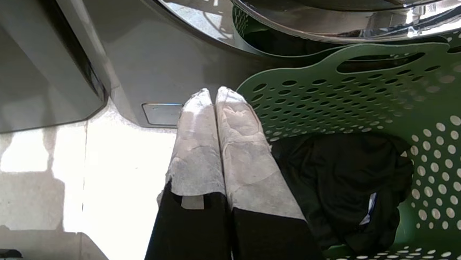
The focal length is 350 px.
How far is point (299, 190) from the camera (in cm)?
61.1
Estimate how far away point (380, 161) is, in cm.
59.8
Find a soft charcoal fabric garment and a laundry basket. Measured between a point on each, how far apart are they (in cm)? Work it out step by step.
Soft charcoal fabric garment: at (340, 168), depth ≈ 60.0 cm
Laundry basket: at (444, 101), depth ≈ 51.4 cm
Difference across the image ≈ 16.5 cm
Depth difference = 60.0 - 51.4 = 8.6 cm
Straight-line distance = √(difference across the image² + depth difference²) = √(16.5² + 8.6²) = 18.6 cm
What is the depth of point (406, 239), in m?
0.635
